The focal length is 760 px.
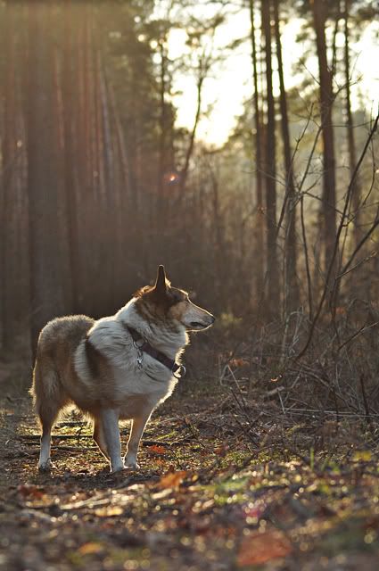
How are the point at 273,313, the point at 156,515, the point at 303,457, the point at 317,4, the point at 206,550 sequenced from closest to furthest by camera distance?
the point at 206,550, the point at 156,515, the point at 303,457, the point at 273,313, the point at 317,4

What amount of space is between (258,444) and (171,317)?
1541 millimetres

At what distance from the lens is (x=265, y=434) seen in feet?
26.7

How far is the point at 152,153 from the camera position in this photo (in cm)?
3891

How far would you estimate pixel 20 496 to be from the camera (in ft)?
19.0

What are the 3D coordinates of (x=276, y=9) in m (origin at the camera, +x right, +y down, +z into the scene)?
(2.32, -7.33, 20.22)

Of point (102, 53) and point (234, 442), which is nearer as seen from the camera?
point (234, 442)

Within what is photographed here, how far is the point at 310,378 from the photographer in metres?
8.72

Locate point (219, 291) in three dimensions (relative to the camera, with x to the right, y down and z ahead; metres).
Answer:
(0.79, 0.15, 19.78)

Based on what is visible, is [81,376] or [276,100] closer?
[81,376]

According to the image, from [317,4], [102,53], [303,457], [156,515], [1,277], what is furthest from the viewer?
[102,53]

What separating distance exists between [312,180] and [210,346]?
73.4 ft

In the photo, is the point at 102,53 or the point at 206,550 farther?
the point at 102,53

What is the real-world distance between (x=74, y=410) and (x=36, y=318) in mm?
5283

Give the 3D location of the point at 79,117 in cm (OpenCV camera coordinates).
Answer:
(-440, -675, 3055)

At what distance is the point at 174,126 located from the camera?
106 feet

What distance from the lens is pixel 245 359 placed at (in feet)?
33.6

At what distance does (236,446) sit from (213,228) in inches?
524

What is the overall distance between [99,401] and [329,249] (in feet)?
28.4

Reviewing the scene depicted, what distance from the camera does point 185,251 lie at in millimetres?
20016

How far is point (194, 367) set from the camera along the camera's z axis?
13133mm

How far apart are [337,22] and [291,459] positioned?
17330 millimetres

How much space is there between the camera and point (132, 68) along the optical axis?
3584 cm
